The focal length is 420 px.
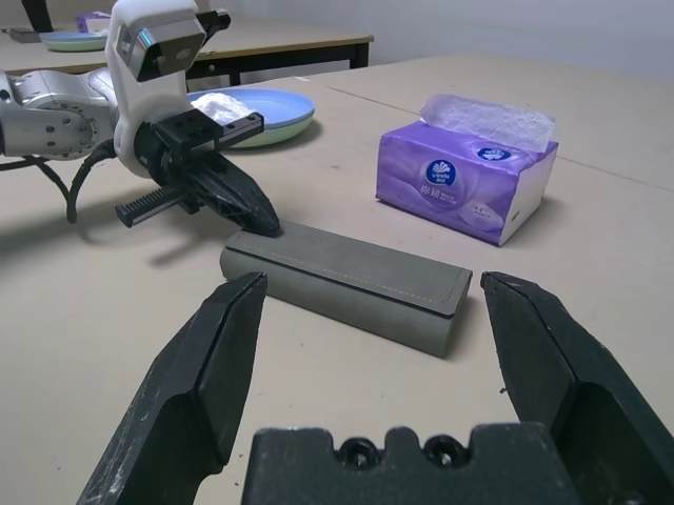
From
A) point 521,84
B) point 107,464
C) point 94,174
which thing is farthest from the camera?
point 521,84

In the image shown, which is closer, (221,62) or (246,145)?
(246,145)

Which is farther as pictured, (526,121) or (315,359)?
(526,121)

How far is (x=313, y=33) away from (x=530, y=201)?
4.823 ft

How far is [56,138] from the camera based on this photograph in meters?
0.298

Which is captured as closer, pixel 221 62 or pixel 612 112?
pixel 612 112

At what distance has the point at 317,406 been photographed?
7.86 inches

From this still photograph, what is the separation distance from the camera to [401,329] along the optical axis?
0.233 metres

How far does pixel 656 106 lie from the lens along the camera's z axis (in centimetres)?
70.3

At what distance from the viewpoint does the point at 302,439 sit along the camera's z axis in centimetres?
6.3

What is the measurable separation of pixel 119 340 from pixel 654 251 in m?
0.383

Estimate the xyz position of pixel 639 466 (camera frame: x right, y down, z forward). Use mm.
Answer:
(50, 35, 67)

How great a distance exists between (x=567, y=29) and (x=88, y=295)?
1.271 meters

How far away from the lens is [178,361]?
0.278ft

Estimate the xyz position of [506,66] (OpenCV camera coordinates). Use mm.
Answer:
(433, -467, 1037)

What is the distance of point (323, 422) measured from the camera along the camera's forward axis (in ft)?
0.630

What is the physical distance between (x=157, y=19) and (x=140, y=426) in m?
0.240

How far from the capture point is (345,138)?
1.774 feet

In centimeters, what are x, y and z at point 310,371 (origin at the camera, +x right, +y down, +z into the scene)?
(-1.2, 6.2, 21.7)

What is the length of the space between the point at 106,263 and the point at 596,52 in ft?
4.006

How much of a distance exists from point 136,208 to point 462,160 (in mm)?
236

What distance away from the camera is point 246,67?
1.272 m

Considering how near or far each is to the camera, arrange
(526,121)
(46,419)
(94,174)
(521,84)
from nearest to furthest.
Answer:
(46,419), (526,121), (94,174), (521,84)
